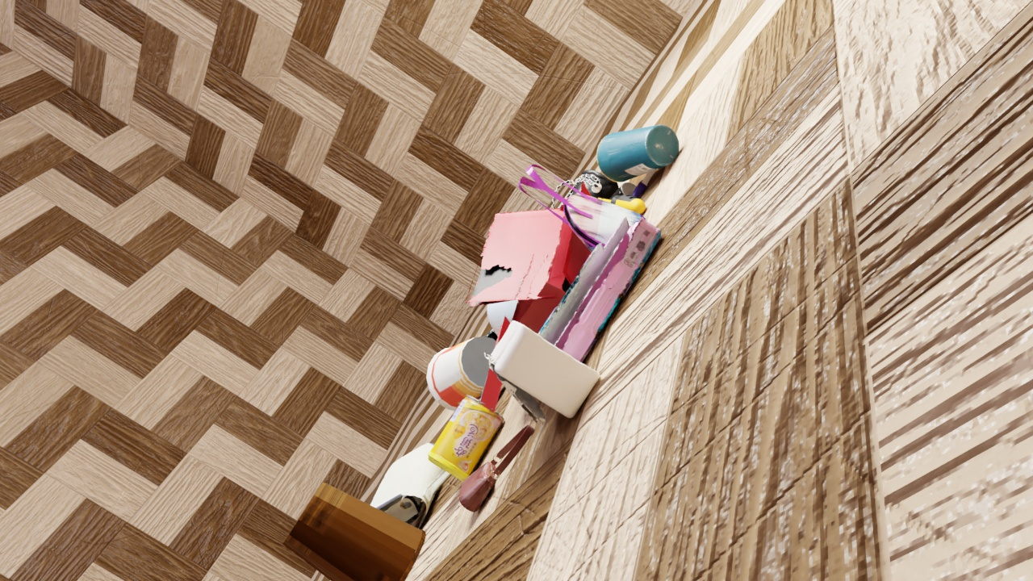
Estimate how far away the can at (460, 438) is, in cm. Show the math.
Edge pixels: (485, 407), (445, 471)
Actual size ≈ 10.7 cm
Size in the image = √((485 - 445)² + (471 - 407)²) = 75 px
Focal length ≈ 740 px
Depth = focal length × actual size / size in the image = 740 × 10.7 / 75 = 105.6 cm
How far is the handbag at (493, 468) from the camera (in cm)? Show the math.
Edge pixels: (526, 425), (467, 510)
Actual size ≈ 12.0 cm
Size in the image = √((526 - 467)² + (510 - 425)²) = 103 px
Depth = focal length × actual size / size in the image = 740 × 12.0 / 103 = 86.2 cm
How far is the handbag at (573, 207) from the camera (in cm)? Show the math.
Edge pixels: (528, 167), (612, 239)
Actual size ≈ 14.4 cm
Size in the image = √((612 - 528)² + (239 - 167)²) = 111 px
Depth = focal length × actual size / size in the image = 740 × 14.4 / 111 = 96.0 cm
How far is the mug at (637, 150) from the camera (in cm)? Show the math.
Edge pixels: (597, 162), (679, 145)
Actual size ≈ 12.4 cm
Size in the image = √((679 - 597)² + (162 - 145)²) = 84 px
Depth = focal length × actual size / size in the image = 740 × 12.4 / 84 = 109.2 cm
